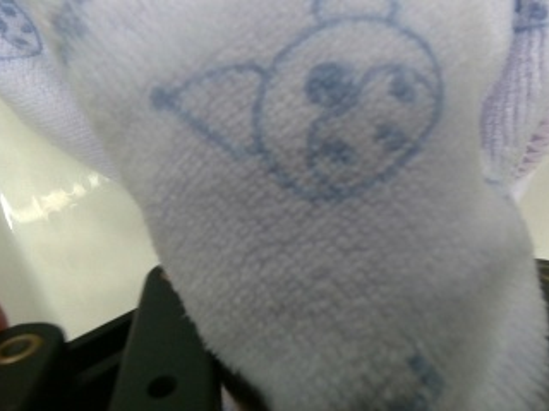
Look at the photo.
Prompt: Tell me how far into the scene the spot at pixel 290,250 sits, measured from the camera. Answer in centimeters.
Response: Estimated at 5.8cm.

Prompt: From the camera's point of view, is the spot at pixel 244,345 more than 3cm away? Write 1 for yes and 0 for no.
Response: 1

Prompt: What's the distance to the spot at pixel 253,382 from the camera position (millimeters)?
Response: Somewhere near 62mm.

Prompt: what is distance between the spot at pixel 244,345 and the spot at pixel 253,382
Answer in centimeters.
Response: Looks like 0.7cm.

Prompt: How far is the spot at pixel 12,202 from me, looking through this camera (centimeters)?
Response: I'd say 12.3cm.

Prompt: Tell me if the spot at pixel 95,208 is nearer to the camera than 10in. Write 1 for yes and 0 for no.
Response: 1

